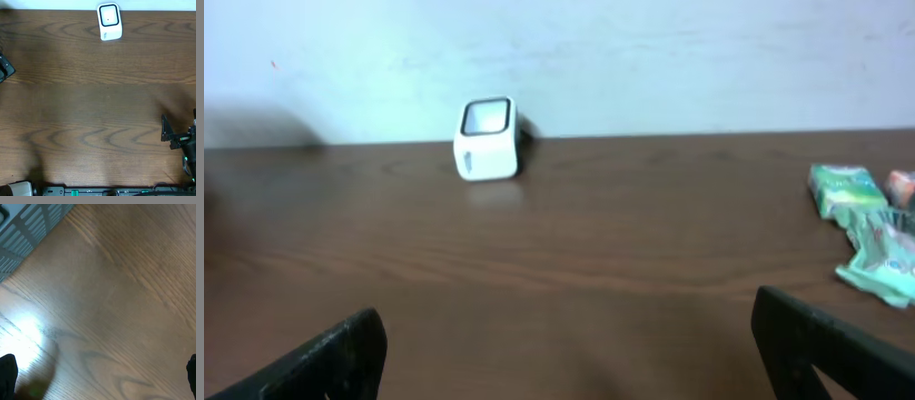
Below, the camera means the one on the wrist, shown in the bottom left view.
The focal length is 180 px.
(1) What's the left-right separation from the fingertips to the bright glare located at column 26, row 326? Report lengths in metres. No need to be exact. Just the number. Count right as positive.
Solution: -0.16
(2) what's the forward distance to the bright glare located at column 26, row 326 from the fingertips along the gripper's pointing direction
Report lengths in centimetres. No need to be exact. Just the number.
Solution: 25
